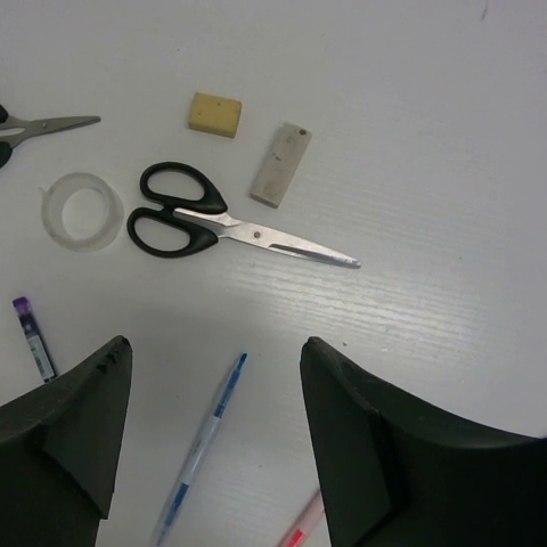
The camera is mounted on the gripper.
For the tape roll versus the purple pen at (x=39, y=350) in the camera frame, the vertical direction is up.
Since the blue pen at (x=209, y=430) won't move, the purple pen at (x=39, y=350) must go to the right in the image to meet it.
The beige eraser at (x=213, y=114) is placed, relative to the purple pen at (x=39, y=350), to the right in this shot.
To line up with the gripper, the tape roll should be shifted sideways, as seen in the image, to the right.
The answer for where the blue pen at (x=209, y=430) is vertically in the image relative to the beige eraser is down.
